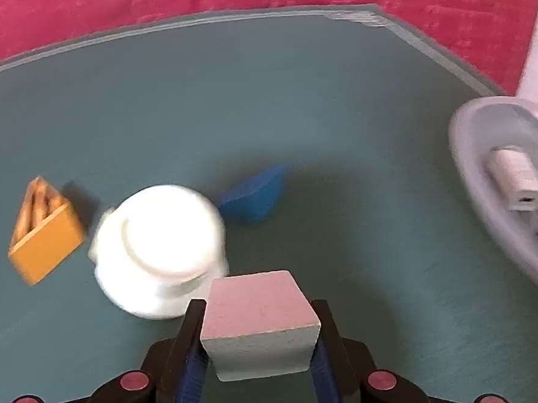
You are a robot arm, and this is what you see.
In the image, should the orange wedge move up or down to reach the pale pink block @ column 257, row 323?
[1] down
[2] up
1
Compared with the orange wedge, is the white cup further right or left in the photo?
[1] right
[2] left
1
Destination is the pale pink block @ column 257, row 323. Moving the blue block @ column 254, row 196 there: closer to the camera or farther from the camera?
[1] farther
[2] closer
2
With the pale pink block @ column 257, row 323 as the destination, does the white cup travel closer to the camera or farther from the camera?
[1] closer
[2] farther
1
In the picture, would the blue block @ column 254, row 196 be moved right or left to get to the white cup?
[1] right
[2] left
2
